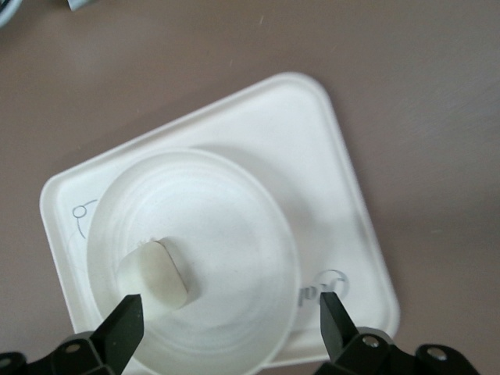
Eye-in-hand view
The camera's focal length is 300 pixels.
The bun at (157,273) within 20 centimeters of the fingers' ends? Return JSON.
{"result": true}
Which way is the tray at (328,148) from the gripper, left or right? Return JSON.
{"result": "right"}
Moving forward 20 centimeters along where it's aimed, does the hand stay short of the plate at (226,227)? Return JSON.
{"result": false}
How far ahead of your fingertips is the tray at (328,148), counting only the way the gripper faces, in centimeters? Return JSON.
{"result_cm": 7.6}
